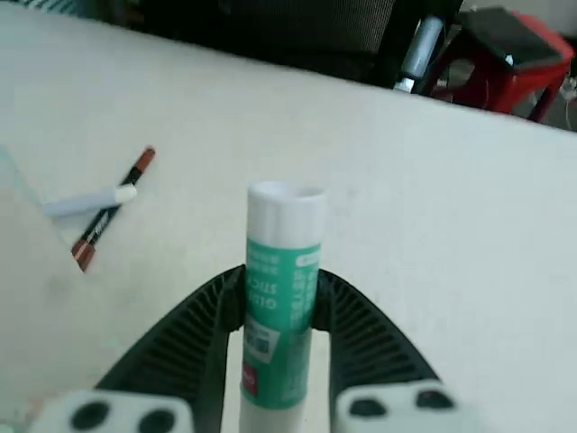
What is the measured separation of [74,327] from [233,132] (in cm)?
21.6

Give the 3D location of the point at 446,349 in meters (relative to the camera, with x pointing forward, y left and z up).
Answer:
(0.287, -0.114, -0.097)

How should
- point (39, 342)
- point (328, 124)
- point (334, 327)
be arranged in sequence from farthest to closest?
point (328, 124) > point (39, 342) > point (334, 327)

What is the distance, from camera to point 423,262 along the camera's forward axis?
0.33m

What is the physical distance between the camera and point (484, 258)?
33.4 cm

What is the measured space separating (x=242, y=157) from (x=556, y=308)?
0.28 m

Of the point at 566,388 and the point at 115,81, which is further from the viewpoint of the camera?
the point at 115,81

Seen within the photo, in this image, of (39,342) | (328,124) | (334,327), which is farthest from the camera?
(328,124)

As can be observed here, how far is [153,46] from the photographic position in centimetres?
46.1

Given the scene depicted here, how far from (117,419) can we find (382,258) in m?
0.28

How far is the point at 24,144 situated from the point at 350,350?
37.9cm

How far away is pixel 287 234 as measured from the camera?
11.4cm

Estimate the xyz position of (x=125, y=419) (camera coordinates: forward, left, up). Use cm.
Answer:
(6.9, 2.7, -3.5)

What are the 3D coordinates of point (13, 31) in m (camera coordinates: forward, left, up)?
(0.457, 0.302, 0.201)

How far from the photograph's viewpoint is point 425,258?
0.33 metres

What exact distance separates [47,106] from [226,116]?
17.1 centimetres

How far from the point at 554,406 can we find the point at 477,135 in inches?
10.04

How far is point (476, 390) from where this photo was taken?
271 millimetres

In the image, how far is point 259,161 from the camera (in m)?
0.38

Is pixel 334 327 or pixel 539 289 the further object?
pixel 539 289

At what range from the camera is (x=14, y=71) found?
419 mm

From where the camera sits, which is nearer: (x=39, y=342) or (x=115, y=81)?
(x=39, y=342)

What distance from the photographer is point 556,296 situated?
12.52 inches
